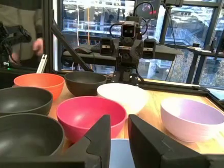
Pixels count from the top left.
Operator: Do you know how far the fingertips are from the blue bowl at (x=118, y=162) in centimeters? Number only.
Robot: 19.8
